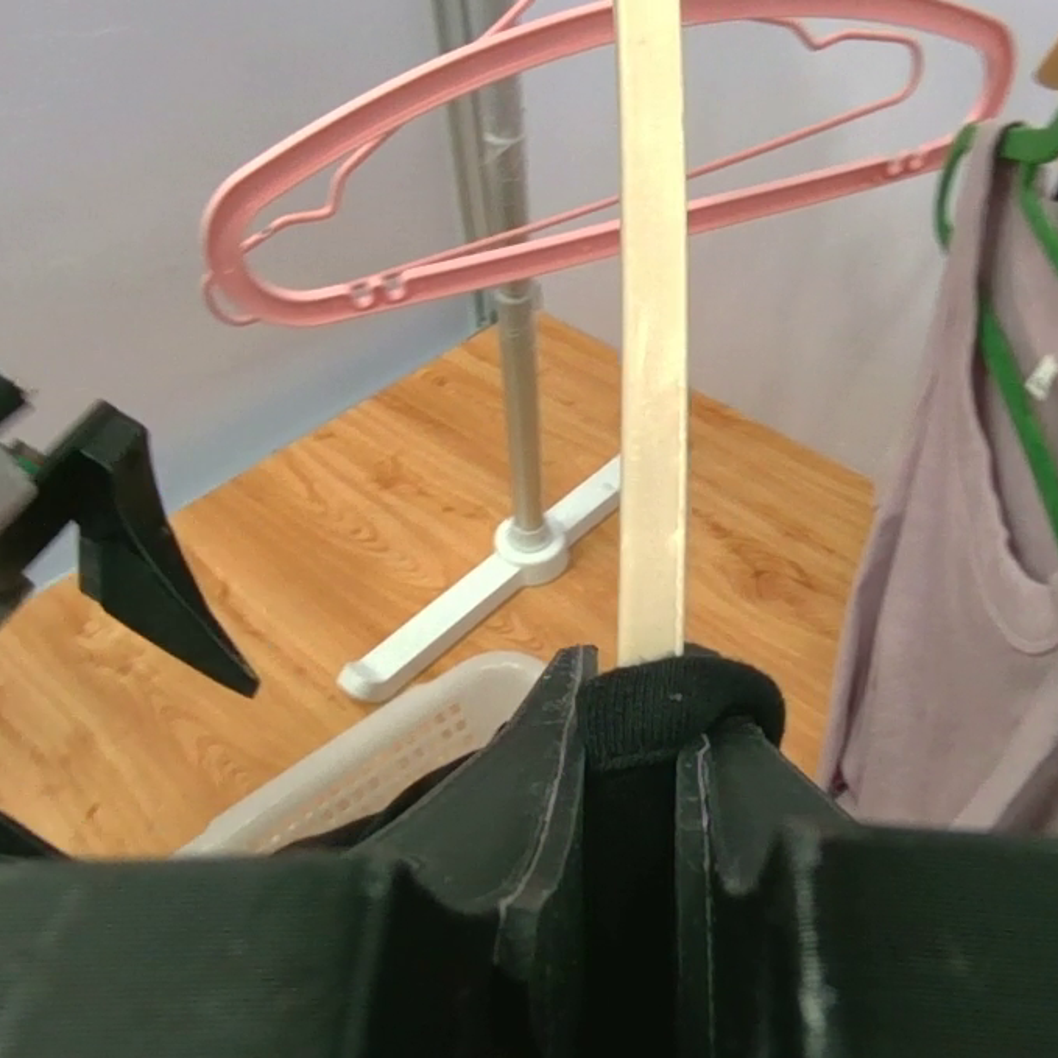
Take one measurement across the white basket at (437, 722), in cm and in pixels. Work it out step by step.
True size ≈ 5.0 cm
Edge pixels: (345, 733), (390, 803)
Apparent size = √((390 - 345)² + (803 - 733)²) = 83 px
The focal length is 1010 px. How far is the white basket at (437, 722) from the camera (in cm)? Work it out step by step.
Depth = focal length × true size / apparent size = 1010 × 5.0 / 83 = 60.8 cm
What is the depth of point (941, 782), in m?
0.459
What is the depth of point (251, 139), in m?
0.822
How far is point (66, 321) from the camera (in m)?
0.774
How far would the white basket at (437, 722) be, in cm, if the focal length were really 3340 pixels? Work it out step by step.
Depth = focal length × true size / apparent size = 3340 × 5.0 / 83 = 201.2 cm
